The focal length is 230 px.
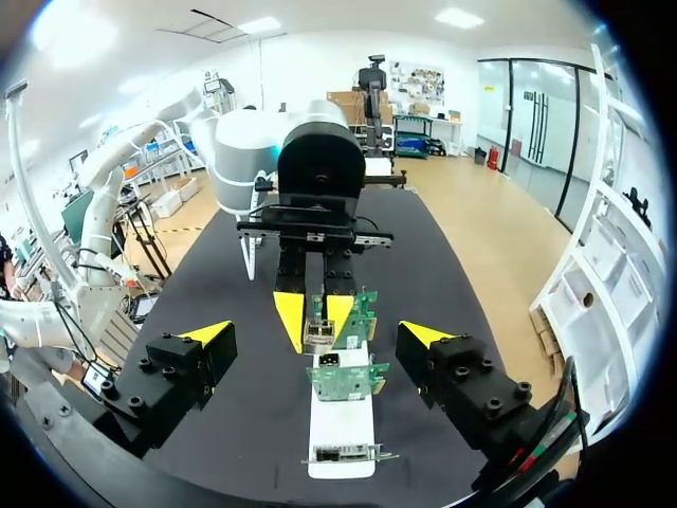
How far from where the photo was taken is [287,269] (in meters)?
0.164

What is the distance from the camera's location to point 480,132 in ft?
11.392

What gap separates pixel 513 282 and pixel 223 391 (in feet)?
6.014

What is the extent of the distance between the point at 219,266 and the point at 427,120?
13.501ft

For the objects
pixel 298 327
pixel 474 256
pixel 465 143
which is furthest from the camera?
pixel 465 143

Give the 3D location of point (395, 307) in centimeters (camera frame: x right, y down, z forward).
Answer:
(12.4, 10.6, 36.5)

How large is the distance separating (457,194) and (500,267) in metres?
1.268

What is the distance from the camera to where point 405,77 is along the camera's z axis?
300.4 cm

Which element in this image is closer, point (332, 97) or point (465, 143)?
point (332, 97)

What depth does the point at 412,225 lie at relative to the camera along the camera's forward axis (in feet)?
1.819

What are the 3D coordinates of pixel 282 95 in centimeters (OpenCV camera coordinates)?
(-69.9, -259.1, 316.4)

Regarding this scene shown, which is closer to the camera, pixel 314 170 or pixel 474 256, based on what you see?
pixel 314 170

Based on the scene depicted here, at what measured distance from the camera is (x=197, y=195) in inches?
117.80

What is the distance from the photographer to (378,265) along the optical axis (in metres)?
0.452

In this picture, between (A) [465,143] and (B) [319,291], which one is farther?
(A) [465,143]

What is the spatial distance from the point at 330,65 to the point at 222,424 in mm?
4212

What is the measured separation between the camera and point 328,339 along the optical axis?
0.439 feet

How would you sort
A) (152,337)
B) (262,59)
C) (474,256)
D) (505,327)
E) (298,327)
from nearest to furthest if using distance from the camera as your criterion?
(298,327), (152,337), (505,327), (474,256), (262,59)

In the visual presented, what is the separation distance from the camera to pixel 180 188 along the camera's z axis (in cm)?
279.0

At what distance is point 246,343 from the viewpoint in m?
0.327

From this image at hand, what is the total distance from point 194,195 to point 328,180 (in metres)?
3.563

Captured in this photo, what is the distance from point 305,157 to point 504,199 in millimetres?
3174

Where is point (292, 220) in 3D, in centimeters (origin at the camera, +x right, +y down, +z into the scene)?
(-2.5, -2.1, 17.7)
